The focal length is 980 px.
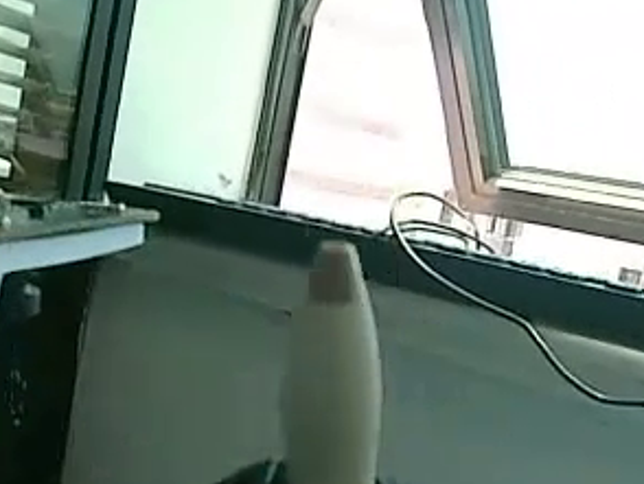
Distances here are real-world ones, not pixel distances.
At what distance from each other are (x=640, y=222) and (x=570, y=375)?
472 millimetres

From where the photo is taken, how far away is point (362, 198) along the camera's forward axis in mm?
849

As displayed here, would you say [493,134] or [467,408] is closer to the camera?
[467,408]

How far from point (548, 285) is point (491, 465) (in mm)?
99

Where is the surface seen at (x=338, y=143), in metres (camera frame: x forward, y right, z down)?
(0.822, 0.014, -0.081)

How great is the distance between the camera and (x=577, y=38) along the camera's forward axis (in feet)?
2.740

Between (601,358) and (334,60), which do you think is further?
(334,60)

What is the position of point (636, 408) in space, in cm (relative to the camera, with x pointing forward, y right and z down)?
(40.2, 13.1, 6.9)

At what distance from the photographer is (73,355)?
68.1 centimetres

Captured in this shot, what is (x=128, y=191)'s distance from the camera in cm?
57.6

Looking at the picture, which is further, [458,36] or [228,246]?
[458,36]

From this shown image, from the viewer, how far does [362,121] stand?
0.838 m

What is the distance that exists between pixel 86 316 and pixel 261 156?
7.14 inches

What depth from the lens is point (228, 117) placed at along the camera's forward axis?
737 millimetres

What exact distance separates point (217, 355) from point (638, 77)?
1.441 ft

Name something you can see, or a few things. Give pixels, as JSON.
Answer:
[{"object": "cream pen", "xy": [329, 419]}]

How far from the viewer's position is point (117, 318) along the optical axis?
0.653m

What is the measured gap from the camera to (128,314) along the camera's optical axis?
645 millimetres
